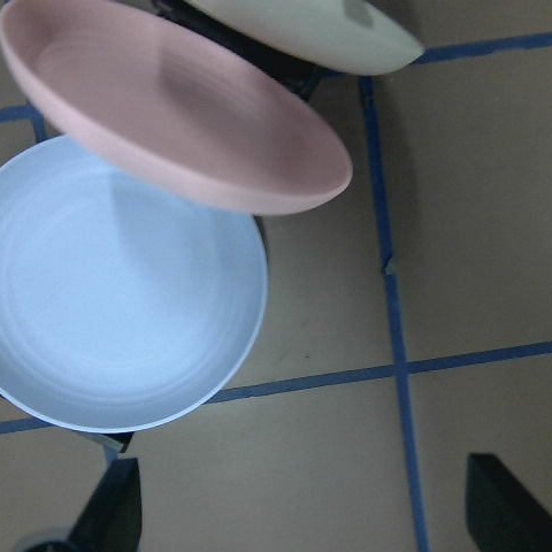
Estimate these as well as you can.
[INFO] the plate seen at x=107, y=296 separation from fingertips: 10 inches
